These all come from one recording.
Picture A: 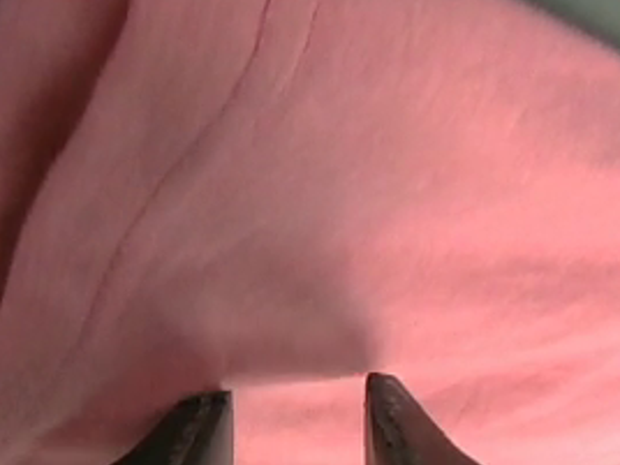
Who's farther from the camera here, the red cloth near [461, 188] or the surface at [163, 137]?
Checking the red cloth near [461, 188] against the surface at [163, 137], the farther from the camera turns out to be the red cloth near [461, 188].

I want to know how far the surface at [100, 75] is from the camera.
Along the camera's viewing axis, the surface at [100, 75] is 9.7cm out.

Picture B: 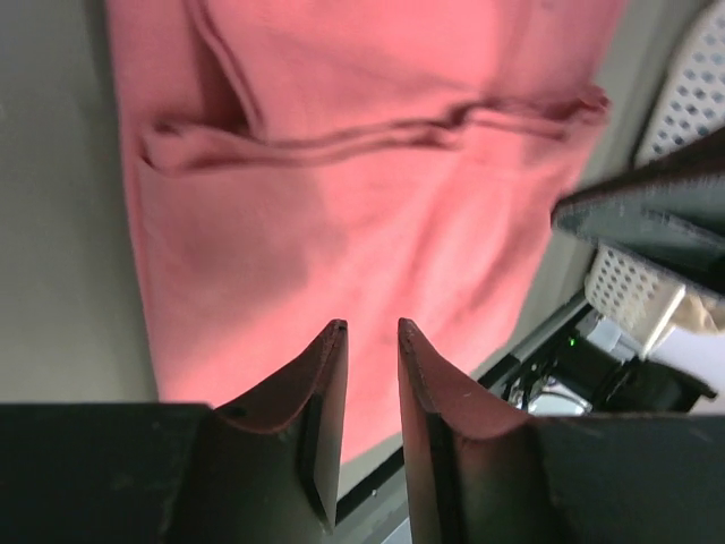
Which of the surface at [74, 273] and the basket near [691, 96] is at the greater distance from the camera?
From the camera's viewpoint, the farther of the surface at [74, 273] and the basket near [691, 96] is the basket near [691, 96].

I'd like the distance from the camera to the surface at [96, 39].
The camera sees the surface at [96, 39] at a depth of 9.8cm.

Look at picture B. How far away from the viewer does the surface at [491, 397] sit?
The surface at [491, 397] is at a depth of 8.6cm.

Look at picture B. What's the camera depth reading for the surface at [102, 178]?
The distance from the camera to the surface at [102, 178] is 11.3cm.

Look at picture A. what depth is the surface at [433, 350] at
The camera sees the surface at [433, 350] at a depth of 16.7cm.

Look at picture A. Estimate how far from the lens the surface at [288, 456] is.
The surface at [288, 456] has a depth from the camera of 16.8cm.

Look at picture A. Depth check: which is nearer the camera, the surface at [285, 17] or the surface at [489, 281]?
Of the surface at [285, 17] and the surface at [489, 281], the lower depth value goes to the surface at [285, 17].

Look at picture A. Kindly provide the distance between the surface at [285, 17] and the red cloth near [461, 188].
The red cloth near [461, 188] lies at a distance from the surface at [285, 17] of about 4.7cm.

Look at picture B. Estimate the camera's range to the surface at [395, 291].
The surface at [395, 291] lies at roughly 20.7cm from the camera.

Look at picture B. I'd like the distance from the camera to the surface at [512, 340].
As far as I can tell, the surface at [512, 340] is 41.4cm from the camera.

